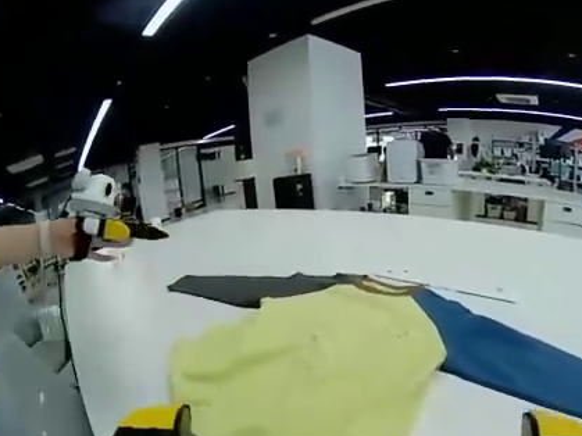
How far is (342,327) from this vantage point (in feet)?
1.22

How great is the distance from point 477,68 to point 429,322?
17.174 feet

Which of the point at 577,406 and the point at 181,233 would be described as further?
the point at 181,233

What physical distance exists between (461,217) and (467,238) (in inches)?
75.20

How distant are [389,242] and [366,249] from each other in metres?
0.08

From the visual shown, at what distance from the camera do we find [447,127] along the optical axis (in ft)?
18.78

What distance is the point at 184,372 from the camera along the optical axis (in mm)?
314

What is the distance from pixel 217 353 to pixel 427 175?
237.7 cm

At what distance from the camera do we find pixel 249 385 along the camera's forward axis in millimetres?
291

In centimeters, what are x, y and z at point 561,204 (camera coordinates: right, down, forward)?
(193.4, -21.8, 147.1)

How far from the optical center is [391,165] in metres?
2.54

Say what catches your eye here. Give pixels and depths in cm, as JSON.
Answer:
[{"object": "garment", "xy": [309, 385], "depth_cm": 27.4}]

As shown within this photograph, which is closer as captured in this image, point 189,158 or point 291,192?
point 291,192

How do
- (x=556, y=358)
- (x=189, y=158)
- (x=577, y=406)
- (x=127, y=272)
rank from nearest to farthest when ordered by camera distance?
(x=577, y=406), (x=556, y=358), (x=127, y=272), (x=189, y=158)

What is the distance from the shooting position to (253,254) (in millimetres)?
842

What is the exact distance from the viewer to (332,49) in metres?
3.23

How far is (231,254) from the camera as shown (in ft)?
2.88

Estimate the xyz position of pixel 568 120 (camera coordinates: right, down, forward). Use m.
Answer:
(5.460, -2.504, 3.811)
